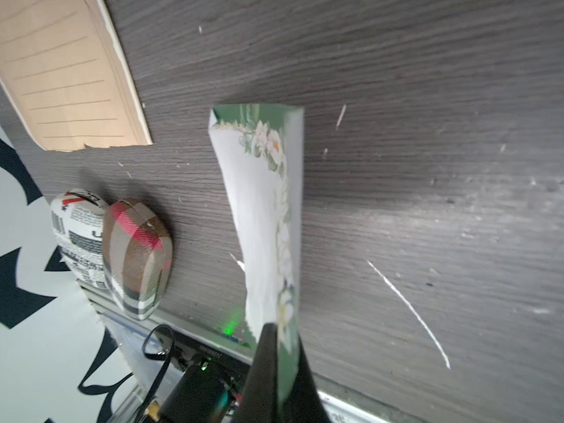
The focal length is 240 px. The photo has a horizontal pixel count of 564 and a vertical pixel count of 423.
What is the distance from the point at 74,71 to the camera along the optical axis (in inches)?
5.87

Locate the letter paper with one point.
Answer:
(260, 204)

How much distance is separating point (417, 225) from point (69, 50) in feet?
0.730

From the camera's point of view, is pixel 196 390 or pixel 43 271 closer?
pixel 196 390

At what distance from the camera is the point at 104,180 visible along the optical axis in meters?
0.201

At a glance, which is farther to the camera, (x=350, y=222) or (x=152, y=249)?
(x=152, y=249)

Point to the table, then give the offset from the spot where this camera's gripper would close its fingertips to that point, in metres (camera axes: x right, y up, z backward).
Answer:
(406, 109), offset (0.050, 0.083, 0.008)

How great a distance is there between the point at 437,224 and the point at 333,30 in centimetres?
8.6

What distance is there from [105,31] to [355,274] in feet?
0.622

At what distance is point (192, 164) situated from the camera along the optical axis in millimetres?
148

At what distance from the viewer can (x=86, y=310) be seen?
1.367 feet

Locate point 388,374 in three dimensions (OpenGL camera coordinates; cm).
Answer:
(7.2, -10.4, -16.6)

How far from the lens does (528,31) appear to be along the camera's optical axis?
0.068 meters

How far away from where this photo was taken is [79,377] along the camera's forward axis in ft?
1.381

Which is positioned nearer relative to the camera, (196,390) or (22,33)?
(22,33)

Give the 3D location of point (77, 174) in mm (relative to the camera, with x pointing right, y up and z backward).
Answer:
(-191, 33, -213)

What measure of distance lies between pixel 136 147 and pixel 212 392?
254mm

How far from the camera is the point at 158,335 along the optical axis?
295 mm

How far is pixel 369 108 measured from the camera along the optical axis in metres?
0.094
